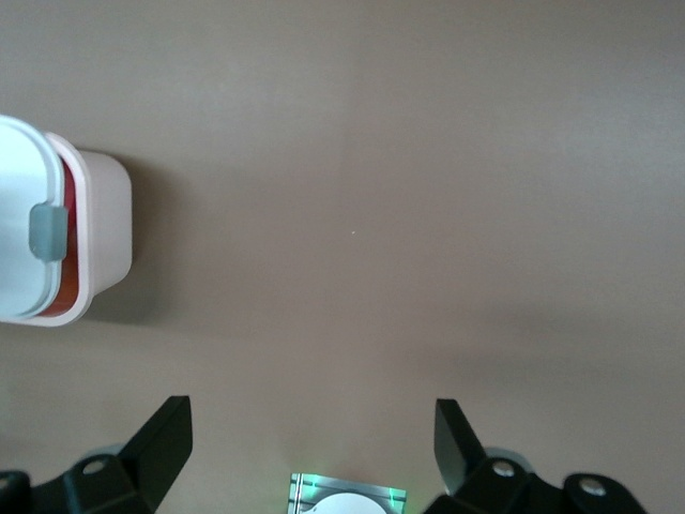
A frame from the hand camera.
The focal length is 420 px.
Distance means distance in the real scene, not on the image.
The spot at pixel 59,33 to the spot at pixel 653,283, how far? The spot at pixel 653,283 lies at a distance from the spot at pixel 59,33 of about 916 mm.
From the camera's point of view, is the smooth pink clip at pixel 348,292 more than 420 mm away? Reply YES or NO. I can't tell, because I don't see any smooth pink clip.
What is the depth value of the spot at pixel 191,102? The spot at pixel 191,102 has a depth from the camera of 586 mm.
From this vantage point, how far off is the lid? The lid lies at roughly 468 mm from the camera.
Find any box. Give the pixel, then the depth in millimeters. 102,236, 526 mm
